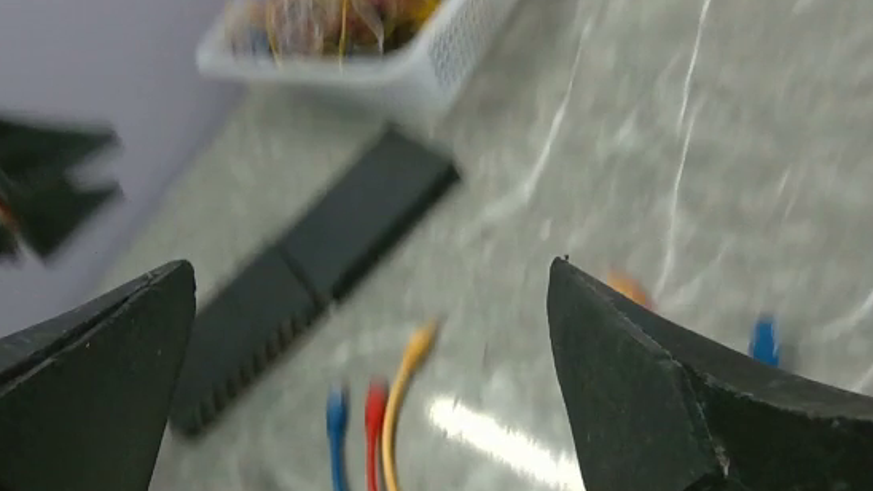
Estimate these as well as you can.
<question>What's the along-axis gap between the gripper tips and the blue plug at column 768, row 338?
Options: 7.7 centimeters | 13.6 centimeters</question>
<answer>7.7 centimeters</answer>
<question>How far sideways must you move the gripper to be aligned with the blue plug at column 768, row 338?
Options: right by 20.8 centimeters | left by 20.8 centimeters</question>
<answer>right by 20.8 centimeters</answer>
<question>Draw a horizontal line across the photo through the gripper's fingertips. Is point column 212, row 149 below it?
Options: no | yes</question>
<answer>no</answer>
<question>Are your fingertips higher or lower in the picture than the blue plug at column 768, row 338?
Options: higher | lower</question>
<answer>higher</answer>
